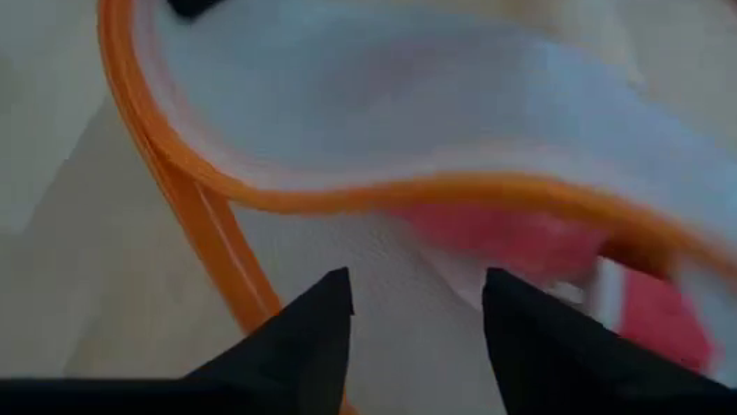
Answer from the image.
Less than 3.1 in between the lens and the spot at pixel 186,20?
No
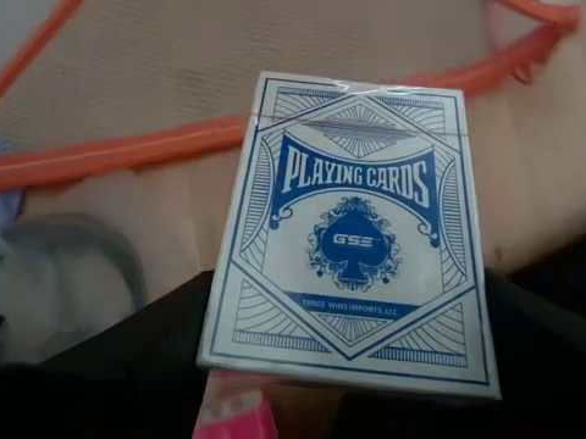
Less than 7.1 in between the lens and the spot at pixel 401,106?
Yes
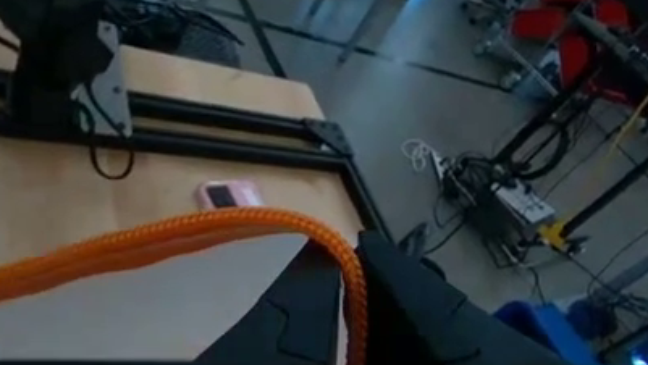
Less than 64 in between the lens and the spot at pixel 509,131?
No
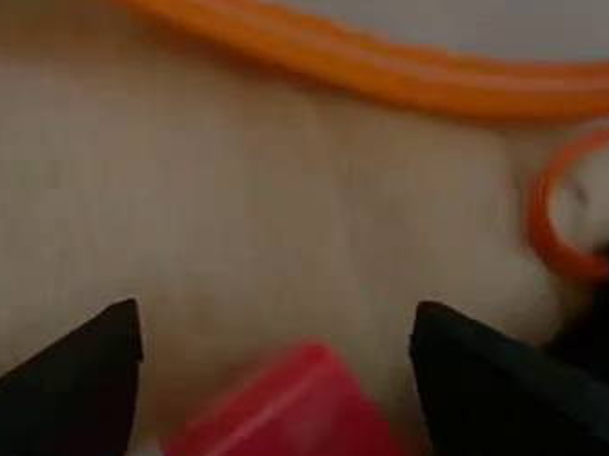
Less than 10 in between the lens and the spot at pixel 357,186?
Yes
